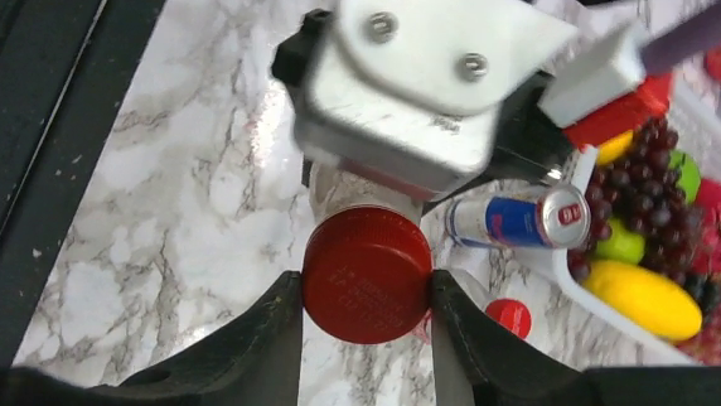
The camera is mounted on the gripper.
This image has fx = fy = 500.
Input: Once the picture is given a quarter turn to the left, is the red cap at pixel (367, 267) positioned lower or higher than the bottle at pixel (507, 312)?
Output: Lower
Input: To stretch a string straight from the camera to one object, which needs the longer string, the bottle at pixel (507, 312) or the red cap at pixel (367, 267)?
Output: The bottle
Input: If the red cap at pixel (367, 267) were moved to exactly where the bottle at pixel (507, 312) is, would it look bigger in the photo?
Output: No
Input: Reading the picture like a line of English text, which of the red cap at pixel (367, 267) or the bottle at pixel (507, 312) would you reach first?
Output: The red cap
